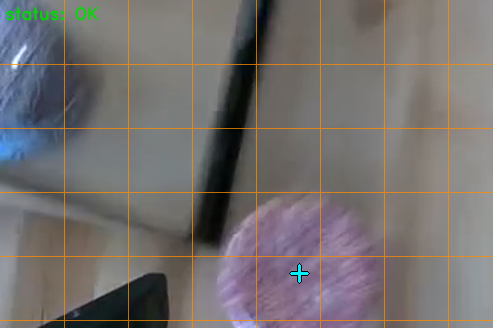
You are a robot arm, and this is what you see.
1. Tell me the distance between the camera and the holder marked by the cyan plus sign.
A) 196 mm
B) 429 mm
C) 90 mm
A
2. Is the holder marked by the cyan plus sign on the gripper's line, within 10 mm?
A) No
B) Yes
A
